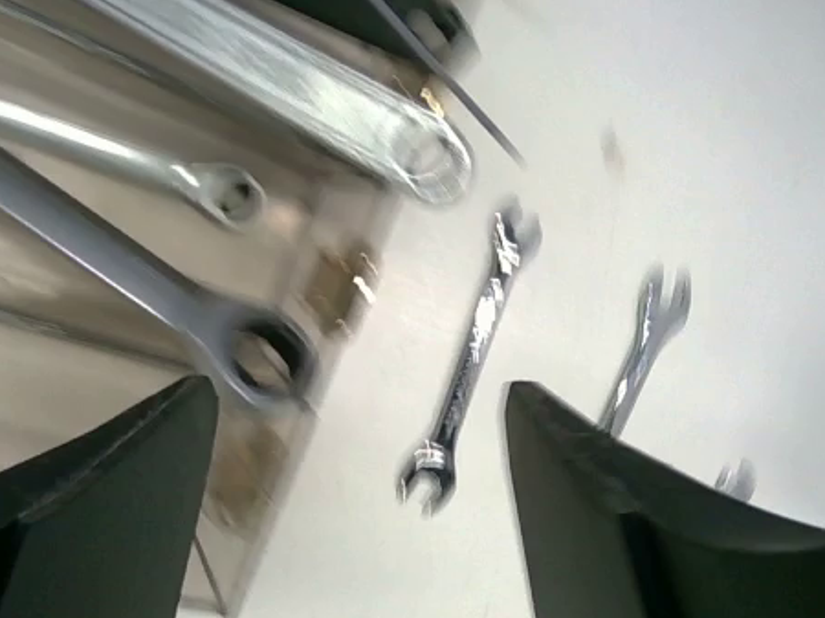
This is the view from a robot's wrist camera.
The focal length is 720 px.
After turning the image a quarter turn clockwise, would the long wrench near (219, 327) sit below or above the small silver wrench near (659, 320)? above
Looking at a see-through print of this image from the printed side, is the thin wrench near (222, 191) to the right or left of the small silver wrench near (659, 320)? left
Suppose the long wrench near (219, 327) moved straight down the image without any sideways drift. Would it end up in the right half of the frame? no
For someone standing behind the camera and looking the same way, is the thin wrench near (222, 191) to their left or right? left
